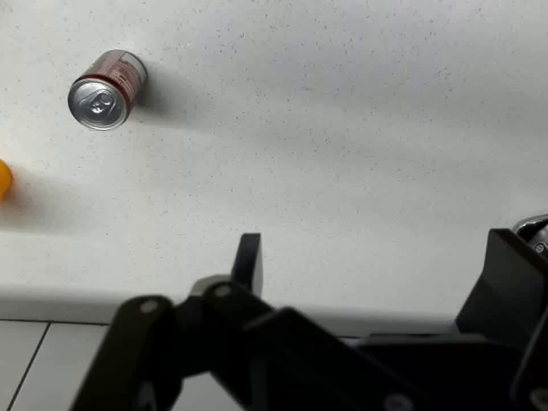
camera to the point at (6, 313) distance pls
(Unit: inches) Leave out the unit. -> 28.4
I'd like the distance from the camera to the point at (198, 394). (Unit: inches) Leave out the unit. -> 27.4
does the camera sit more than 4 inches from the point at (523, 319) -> yes
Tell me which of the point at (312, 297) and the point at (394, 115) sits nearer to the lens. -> point at (394, 115)
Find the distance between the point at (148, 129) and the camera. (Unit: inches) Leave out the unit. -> 21.3
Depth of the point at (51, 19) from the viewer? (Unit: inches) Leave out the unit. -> 18.2
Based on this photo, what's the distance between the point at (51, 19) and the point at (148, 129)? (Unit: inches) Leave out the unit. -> 5.9
